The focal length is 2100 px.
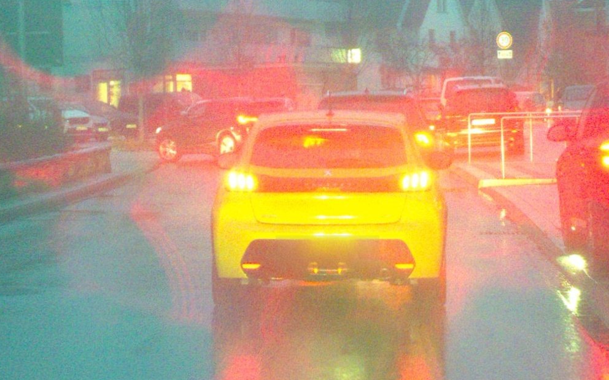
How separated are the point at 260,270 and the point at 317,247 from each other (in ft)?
1.42

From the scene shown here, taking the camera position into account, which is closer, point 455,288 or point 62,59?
point 455,288

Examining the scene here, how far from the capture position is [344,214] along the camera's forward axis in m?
14.6

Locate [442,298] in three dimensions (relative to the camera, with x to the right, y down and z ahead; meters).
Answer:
(0.96, 0.75, 14.63)

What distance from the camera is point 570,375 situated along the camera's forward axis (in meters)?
11.5

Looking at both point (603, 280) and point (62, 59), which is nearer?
point (603, 280)

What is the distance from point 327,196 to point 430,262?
0.85 meters

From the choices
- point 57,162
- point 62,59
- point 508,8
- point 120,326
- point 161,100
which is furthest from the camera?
point 508,8

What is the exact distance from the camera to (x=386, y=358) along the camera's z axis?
1466cm

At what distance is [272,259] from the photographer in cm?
1462

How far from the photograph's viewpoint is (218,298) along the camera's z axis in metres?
14.5

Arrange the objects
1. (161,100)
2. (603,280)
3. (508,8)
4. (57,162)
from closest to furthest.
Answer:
1. (603,280)
2. (57,162)
3. (161,100)
4. (508,8)

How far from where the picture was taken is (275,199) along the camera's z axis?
48.0ft

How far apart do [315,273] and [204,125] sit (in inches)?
50.2

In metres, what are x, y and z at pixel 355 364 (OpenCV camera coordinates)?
(0.35, 1.20, 14.56)

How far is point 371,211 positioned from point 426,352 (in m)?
1.04

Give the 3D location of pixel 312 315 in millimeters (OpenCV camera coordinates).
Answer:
(59, 861, 14513)

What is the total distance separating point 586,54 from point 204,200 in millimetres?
63332

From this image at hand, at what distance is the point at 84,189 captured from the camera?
33.7 m

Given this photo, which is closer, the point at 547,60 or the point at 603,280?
the point at 603,280

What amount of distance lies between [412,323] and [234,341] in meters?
1.23

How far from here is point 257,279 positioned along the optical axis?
1462 centimetres

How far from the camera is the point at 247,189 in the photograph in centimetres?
1474
